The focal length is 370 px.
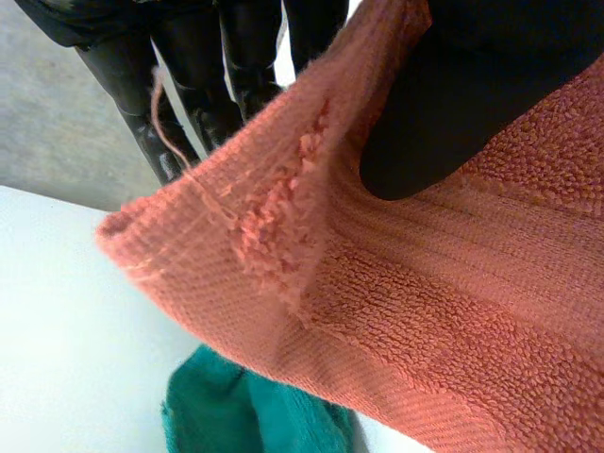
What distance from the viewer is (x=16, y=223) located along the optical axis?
42.9 cm

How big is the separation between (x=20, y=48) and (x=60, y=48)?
44 millimetres

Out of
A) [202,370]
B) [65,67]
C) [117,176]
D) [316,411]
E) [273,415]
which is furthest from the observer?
[117,176]

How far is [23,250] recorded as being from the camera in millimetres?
387

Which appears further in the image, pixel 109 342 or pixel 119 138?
pixel 119 138

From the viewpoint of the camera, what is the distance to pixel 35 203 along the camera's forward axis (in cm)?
48.8

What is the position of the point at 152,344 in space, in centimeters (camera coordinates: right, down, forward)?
(-13.8, 10.6, 33.8)

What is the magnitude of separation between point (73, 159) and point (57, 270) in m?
0.21

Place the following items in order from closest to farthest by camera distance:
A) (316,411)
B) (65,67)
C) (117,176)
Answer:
(316,411)
(65,67)
(117,176)

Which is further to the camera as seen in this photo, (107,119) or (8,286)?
(107,119)

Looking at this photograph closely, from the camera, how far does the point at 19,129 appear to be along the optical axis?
0.49 meters

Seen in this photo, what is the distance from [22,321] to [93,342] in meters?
0.06

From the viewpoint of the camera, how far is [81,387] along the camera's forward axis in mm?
269

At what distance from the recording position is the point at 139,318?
365 mm

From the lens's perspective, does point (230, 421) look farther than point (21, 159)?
No

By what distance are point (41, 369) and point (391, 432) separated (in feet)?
0.83

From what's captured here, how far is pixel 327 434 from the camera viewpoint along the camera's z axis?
0.544ft

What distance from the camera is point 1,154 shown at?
1.616 ft

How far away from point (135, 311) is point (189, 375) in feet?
0.35

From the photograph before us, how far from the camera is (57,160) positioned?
51.7cm

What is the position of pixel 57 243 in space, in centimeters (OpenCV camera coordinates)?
(-28.4, 1.5, 42.5)

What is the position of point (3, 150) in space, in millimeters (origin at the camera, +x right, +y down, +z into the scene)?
(-401, -106, 491)

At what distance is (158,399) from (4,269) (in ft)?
0.68
